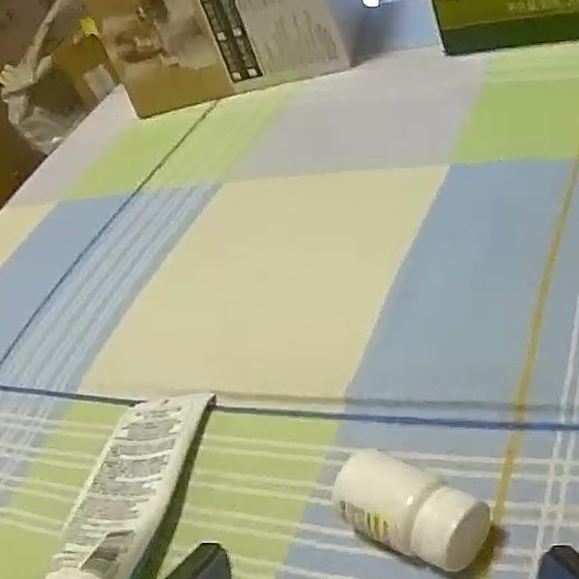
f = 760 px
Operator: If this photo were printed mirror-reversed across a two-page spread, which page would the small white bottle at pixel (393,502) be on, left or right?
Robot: Left
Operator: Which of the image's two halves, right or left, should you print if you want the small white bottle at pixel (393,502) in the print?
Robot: Right
